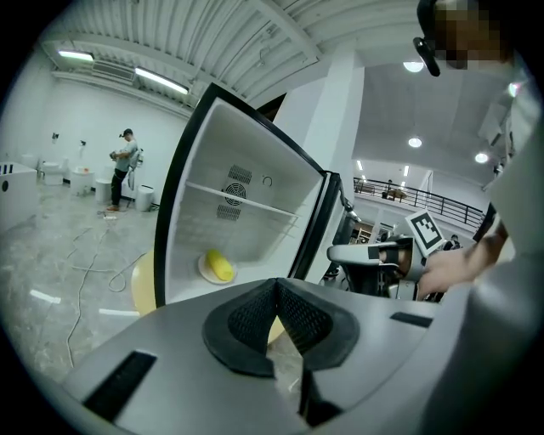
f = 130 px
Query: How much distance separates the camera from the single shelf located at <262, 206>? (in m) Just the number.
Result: 0.339
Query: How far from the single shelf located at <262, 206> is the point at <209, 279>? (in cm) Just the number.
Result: 26.2
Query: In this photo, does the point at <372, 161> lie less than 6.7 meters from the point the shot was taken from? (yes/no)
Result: Yes
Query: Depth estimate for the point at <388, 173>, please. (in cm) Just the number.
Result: 443.0
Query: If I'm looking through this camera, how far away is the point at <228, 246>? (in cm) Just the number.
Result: 49.8
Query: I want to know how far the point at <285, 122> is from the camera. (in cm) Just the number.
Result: 122.1
